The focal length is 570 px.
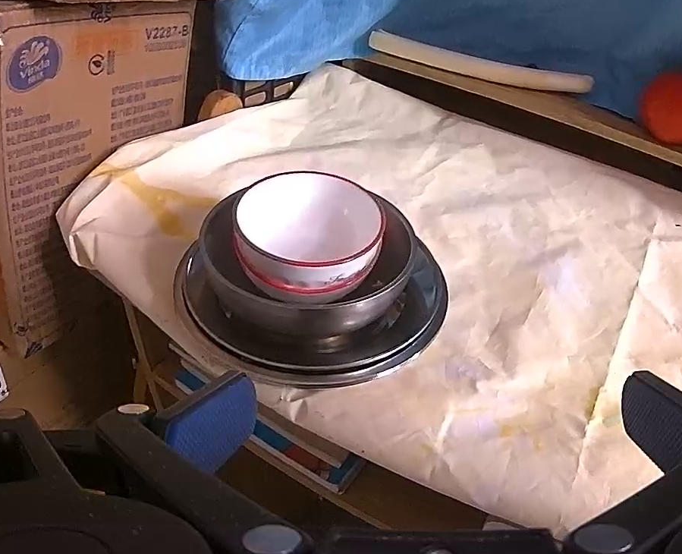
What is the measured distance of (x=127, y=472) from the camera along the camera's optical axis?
85mm

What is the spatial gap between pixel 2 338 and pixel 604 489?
47.8 cm

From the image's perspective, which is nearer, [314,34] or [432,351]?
[432,351]

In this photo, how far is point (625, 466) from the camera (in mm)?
258

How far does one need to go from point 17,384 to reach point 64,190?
0.209 m

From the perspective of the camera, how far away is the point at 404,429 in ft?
0.931

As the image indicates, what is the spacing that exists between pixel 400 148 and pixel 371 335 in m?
0.274

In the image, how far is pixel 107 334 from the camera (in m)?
0.531

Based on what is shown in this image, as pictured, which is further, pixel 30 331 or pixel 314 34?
pixel 314 34

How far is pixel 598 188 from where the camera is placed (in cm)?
49.5

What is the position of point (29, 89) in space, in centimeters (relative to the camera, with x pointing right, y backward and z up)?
(-22.8, -34.5, 12.5)

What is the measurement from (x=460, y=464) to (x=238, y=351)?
125 mm

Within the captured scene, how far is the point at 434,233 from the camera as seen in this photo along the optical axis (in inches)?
17.10

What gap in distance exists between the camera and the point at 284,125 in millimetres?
554

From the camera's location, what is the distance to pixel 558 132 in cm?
52.7

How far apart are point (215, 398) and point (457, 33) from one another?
55.1 centimetres

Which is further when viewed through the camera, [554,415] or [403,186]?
[403,186]

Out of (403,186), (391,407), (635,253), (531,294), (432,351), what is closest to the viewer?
(391,407)

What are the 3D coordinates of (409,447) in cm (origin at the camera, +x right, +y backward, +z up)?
(3.2, -27.7, -8.6)

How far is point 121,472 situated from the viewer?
8.8 cm

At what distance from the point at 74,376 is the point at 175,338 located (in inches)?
11.41

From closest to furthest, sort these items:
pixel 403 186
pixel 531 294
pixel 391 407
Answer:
1. pixel 391 407
2. pixel 531 294
3. pixel 403 186

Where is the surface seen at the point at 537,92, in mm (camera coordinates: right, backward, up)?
(193, -521, 184)
